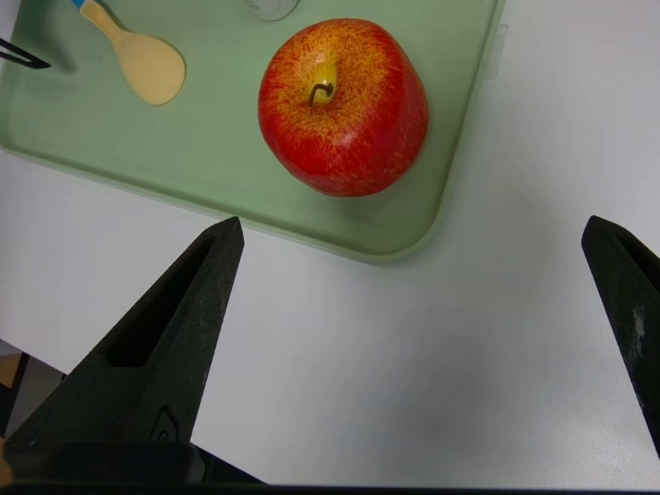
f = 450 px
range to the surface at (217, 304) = 4.1 in.
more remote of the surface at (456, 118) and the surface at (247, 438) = The surface at (247, 438).
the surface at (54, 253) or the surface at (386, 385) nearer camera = The surface at (386, 385).
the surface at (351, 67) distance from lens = 7.3 in.
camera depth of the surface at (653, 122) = 7.7 in.
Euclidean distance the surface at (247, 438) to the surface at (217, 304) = 7.7 in.
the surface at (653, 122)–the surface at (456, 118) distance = 3.7 in.
